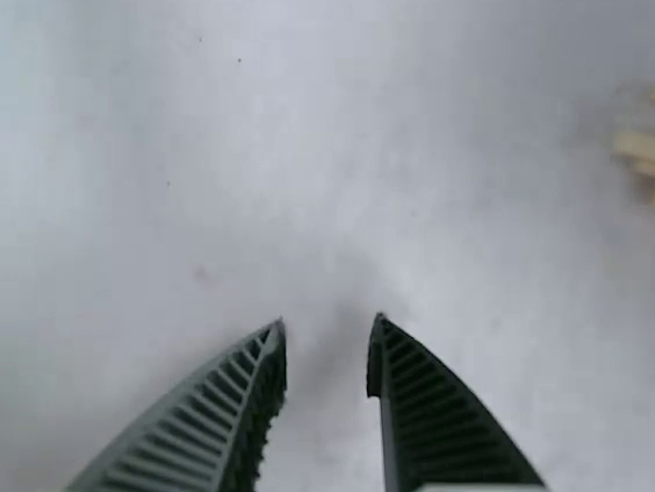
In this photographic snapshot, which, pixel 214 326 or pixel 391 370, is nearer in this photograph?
pixel 391 370

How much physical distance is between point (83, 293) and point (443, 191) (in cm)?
11.3

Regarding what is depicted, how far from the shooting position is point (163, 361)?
0.156m

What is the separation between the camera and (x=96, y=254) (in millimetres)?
162

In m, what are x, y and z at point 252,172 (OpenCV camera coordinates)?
(-0.022, -0.021, 0.152)

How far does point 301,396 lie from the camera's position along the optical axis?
0.147m

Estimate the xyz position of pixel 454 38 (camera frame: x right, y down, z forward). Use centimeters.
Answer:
(3.4, -5.5, 14.1)

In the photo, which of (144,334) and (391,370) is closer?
(391,370)

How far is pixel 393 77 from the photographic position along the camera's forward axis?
14.4cm

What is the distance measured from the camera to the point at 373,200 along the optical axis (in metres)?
0.144

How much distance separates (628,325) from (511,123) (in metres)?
0.058

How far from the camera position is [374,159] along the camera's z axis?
145 mm

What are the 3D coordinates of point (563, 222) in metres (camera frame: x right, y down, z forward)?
(0.060, -0.006, 0.135)

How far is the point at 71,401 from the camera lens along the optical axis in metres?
0.162

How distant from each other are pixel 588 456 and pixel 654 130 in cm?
8.2

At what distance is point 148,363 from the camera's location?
157 millimetres

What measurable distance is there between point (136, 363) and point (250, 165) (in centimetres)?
6.9

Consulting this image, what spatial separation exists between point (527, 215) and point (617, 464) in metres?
0.065

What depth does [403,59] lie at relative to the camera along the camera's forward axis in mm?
144
